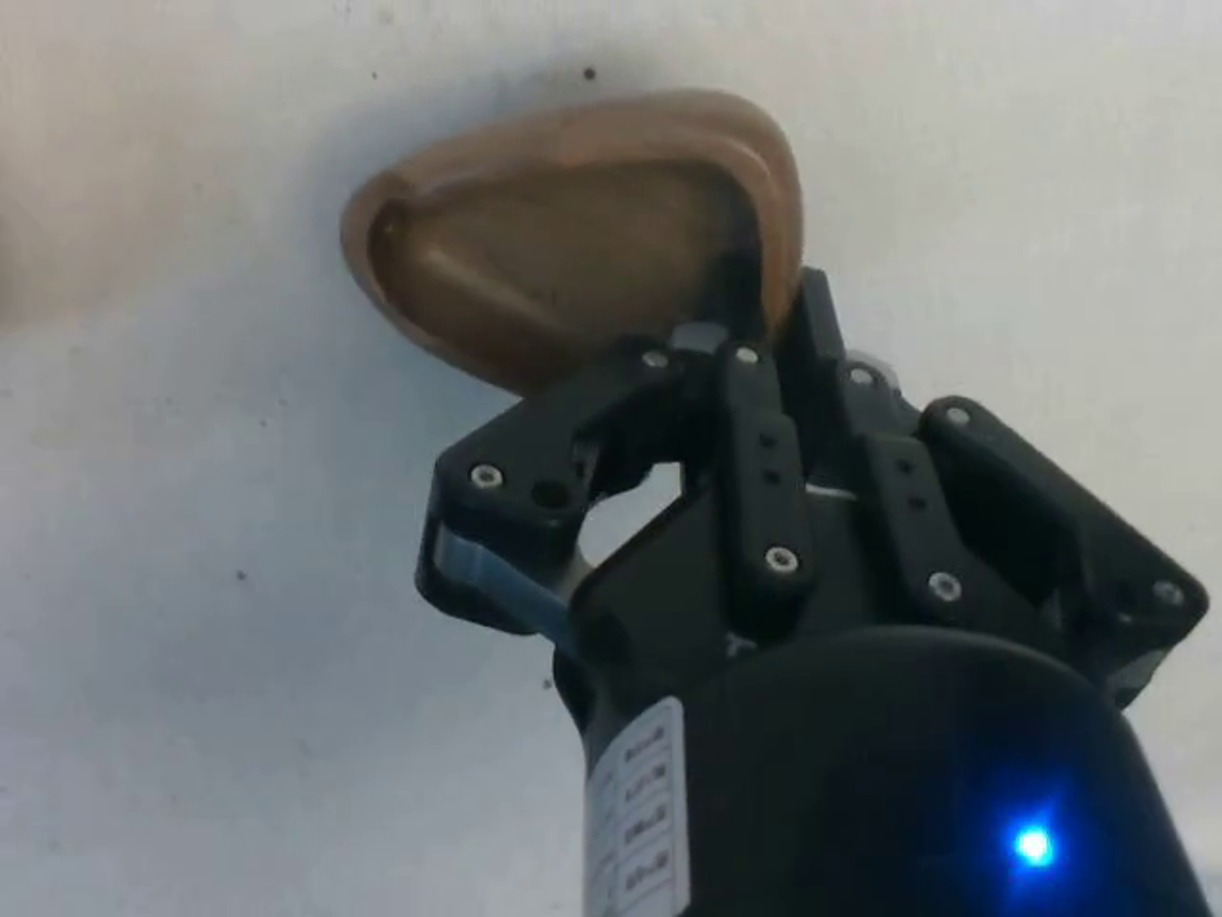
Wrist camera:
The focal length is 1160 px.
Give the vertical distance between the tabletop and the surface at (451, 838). 0.0 in.
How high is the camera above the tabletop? 10.5 in.
